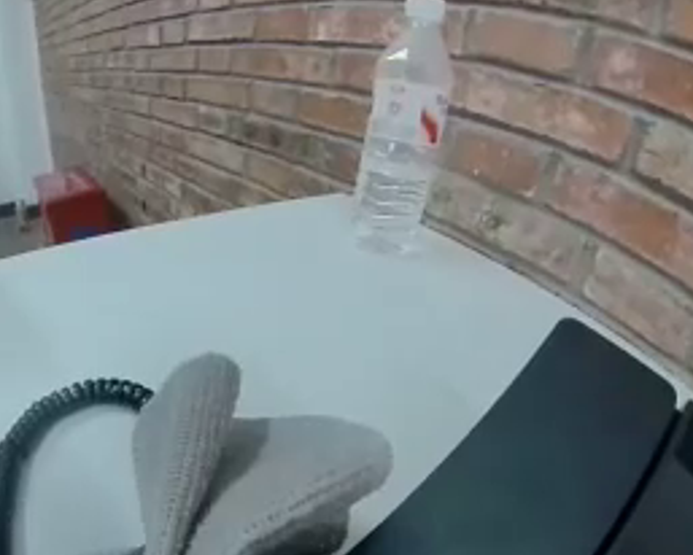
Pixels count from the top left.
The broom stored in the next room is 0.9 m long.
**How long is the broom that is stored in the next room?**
0.9 m

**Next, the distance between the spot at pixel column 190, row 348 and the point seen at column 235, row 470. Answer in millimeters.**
157 mm

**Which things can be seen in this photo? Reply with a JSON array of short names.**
["clear plastic bottle", "white table", "brick wall", "red box", "black coiled cable", "grey fabric-covered fingers", "smooth black object"]

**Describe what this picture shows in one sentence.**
A clear plastic bottle stands on a white table beside a brick wall, with two grey fabric-covered fingers, a coiled dark cable and a smooth black object in the foreground.

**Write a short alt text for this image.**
A plastic bottle on a white table next to a brick wall.

